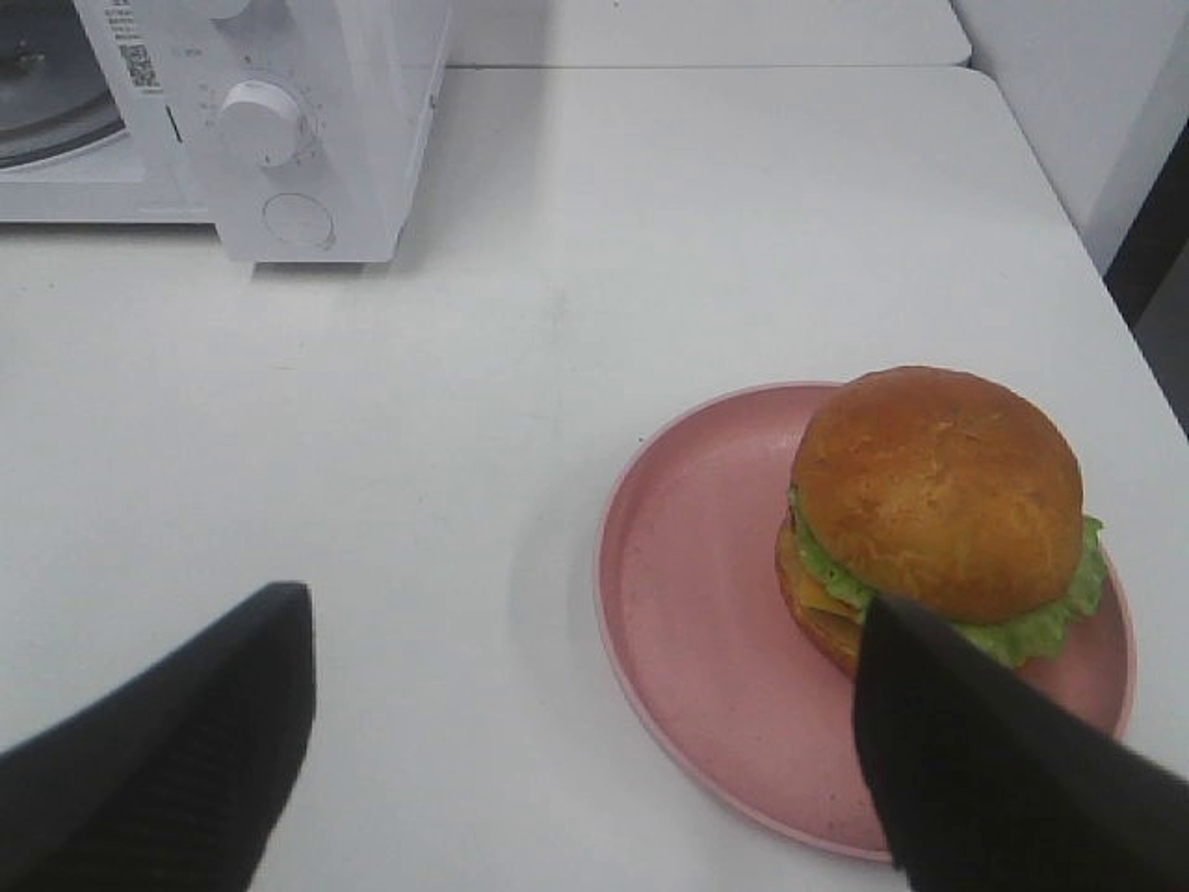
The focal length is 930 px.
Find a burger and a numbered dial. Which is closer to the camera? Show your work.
Burger: pixel (935, 487), depth ~ 31.2 cm
Numbered dial: pixel (262, 125), depth ~ 43.2 cm
Comparison: 31.2 < 43.2
Answer: burger
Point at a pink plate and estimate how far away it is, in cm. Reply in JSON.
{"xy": [736, 695], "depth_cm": 36.0}
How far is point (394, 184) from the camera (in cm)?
50.3
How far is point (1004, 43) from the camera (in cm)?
65.1
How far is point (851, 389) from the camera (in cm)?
35.5
